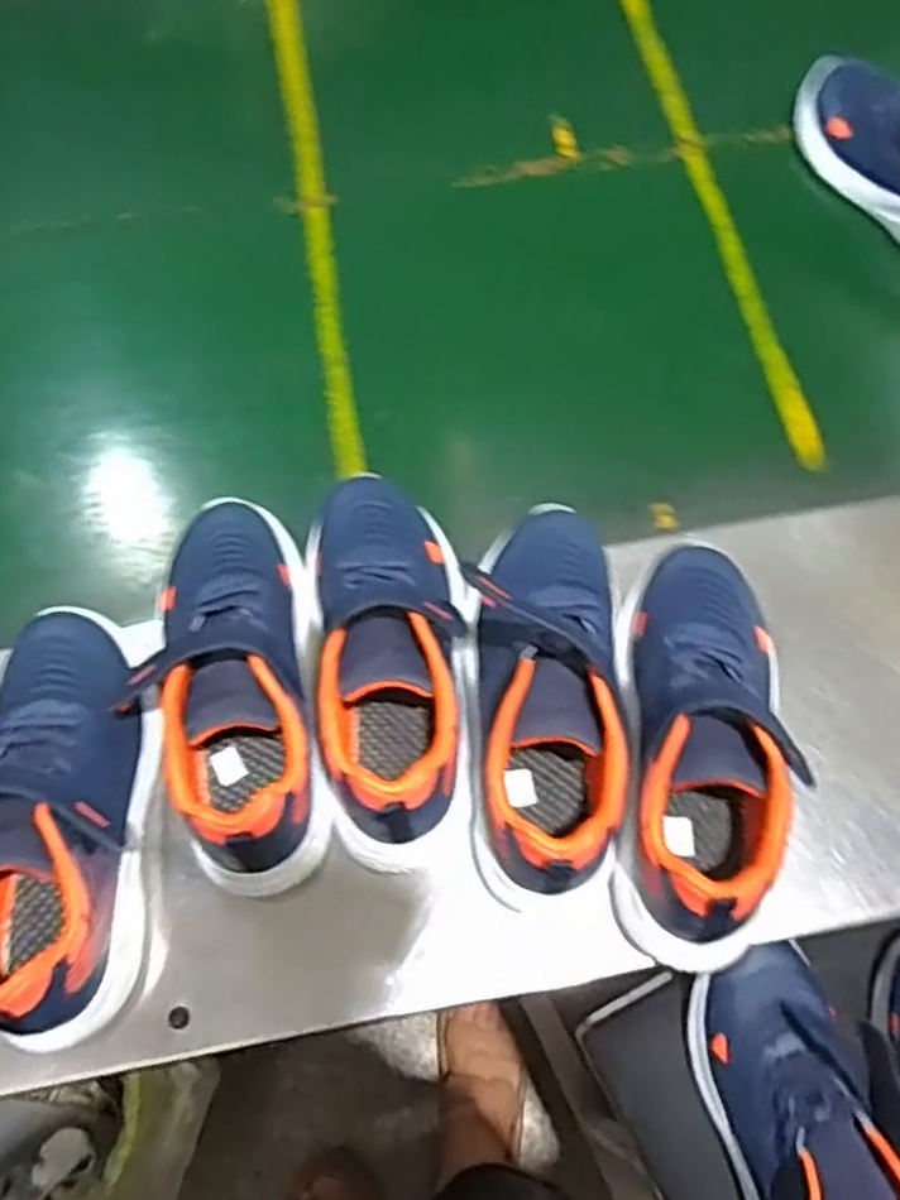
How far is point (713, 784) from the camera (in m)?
0.48
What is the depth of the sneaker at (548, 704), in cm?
53.9
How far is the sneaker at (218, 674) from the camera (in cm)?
54.8
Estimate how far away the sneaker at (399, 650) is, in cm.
54.6
